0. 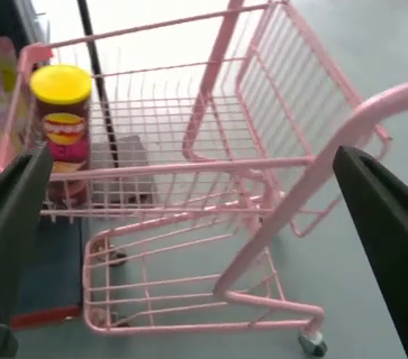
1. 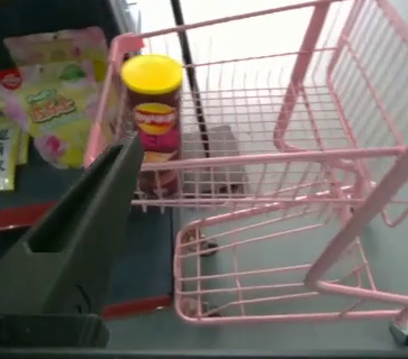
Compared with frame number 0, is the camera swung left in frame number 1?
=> yes
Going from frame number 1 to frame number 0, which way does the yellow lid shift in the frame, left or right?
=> left
